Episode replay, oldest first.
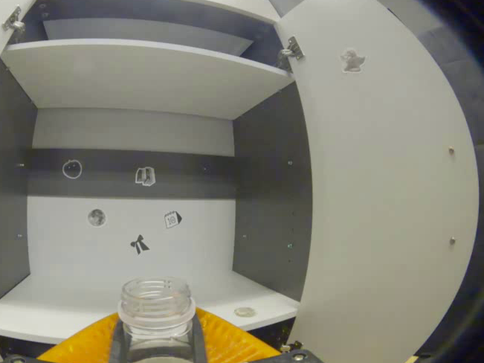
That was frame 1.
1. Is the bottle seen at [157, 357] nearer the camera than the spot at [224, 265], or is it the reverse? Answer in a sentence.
Of the two, the bottle seen at [157, 357] and the spot at [224, 265], the one nearest the camera is the bottle seen at [157, 357].
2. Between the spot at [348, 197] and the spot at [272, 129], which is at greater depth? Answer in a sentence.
In terms of distance to the camera, between the spot at [348, 197] and the spot at [272, 129] the larger belongs to the spot at [272, 129].
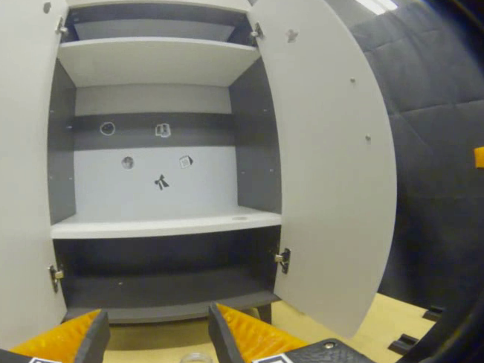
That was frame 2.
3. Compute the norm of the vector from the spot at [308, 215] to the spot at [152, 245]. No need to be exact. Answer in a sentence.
The direct distance between the spot at [308, 215] and the spot at [152, 245] works out to 44 cm.
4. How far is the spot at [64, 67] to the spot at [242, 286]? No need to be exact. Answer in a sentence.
In the real scene, the spot at [64, 67] and the spot at [242, 286] are separated by 78 cm, point to point.
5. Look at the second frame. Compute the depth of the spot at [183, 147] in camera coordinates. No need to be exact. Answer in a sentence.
The spot at [183, 147] appears at a camera distance of 69 cm.
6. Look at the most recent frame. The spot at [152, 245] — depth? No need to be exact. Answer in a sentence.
The estimated depth of the spot at [152, 245] from the camera is 62 cm.
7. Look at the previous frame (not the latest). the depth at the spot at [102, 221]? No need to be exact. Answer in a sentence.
The camera sees the spot at [102, 221] at a depth of 43 cm.
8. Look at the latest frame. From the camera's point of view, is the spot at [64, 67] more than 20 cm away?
yes
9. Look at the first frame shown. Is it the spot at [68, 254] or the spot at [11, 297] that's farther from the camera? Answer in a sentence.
Comparing how far the spot at [68, 254] and the spot at [11, 297] are from the camera, the farther is the spot at [68, 254].
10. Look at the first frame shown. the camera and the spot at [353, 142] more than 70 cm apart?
no
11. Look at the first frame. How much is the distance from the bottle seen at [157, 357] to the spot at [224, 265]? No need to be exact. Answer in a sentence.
The vector from the bottle seen at [157, 357] to the spot at [224, 265] has a length of 51 cm.
